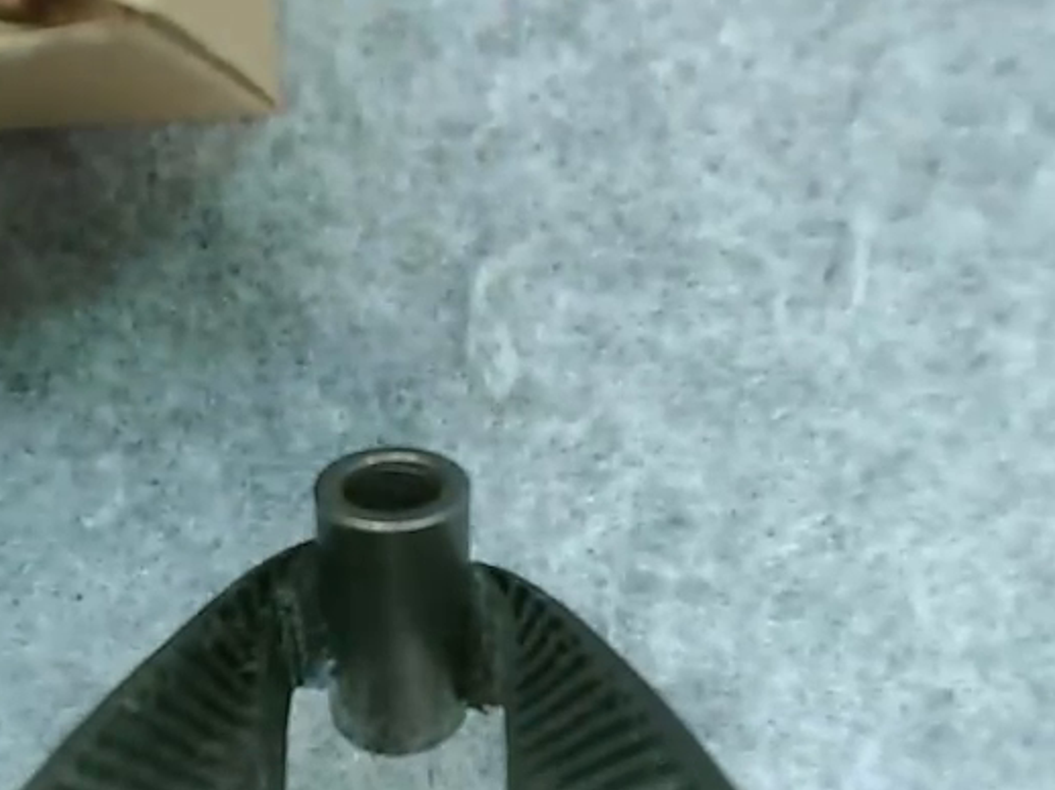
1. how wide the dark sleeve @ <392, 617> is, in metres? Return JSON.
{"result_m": 0.020}
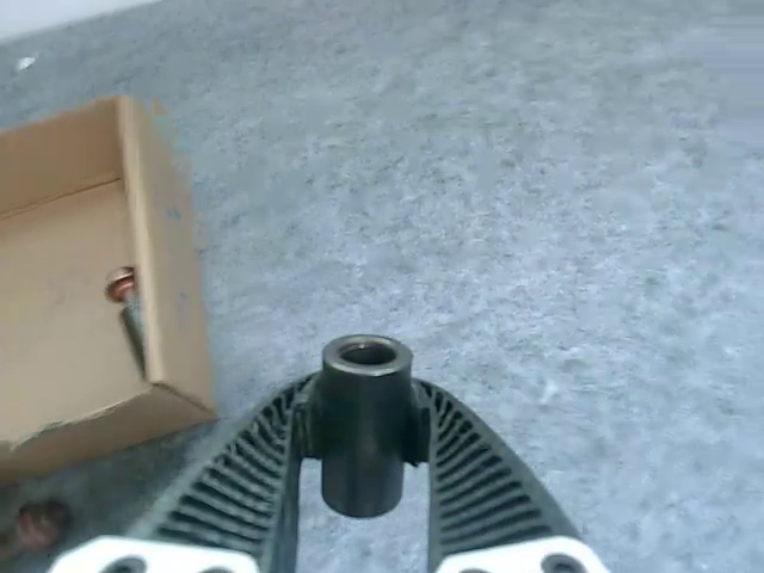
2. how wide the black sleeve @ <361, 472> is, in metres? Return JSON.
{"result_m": 0.024}
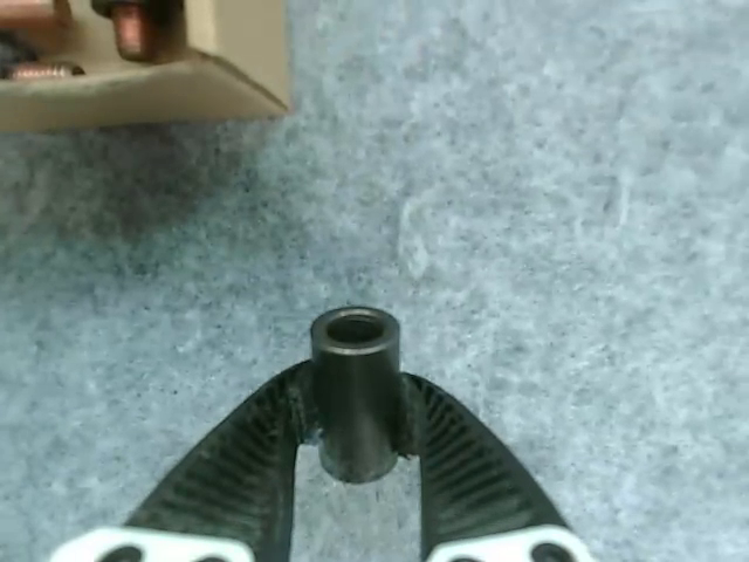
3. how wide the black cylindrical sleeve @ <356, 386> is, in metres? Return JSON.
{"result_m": 0.020}
